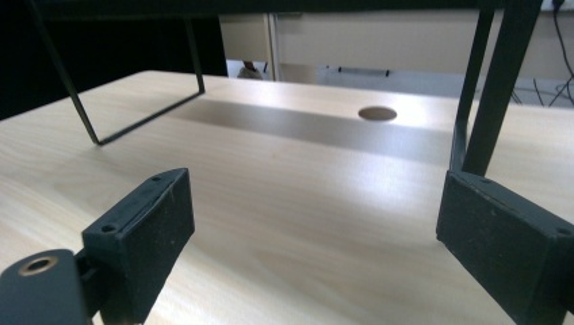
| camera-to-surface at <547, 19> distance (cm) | 108 |
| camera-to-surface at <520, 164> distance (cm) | 33 |
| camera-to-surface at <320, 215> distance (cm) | 29 |
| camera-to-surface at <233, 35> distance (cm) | 163 |
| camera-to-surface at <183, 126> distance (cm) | 48 |
